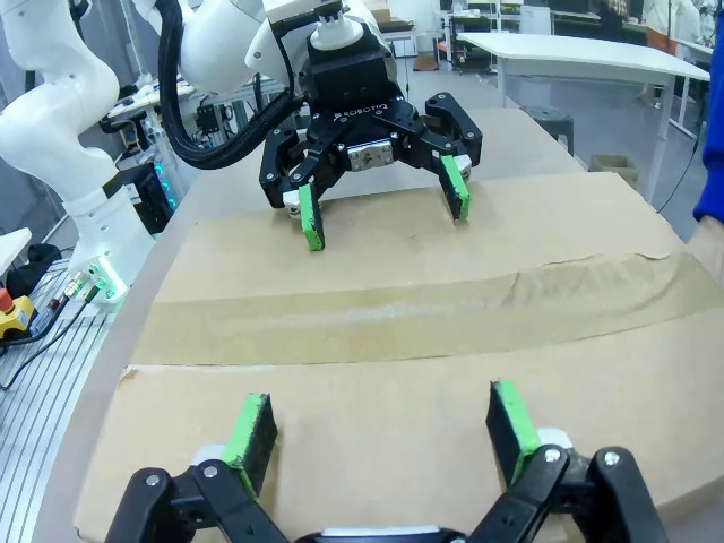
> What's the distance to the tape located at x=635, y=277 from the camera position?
0.194 m.
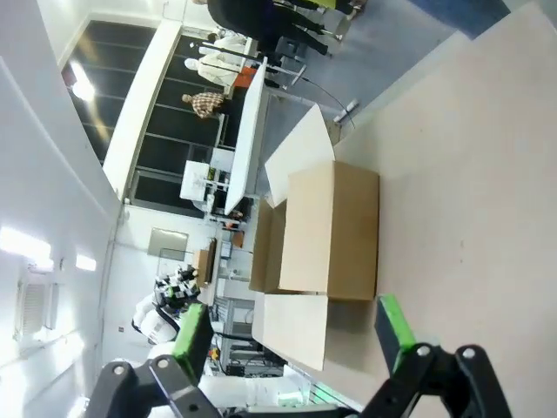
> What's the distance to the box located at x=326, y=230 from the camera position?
0.535 m.
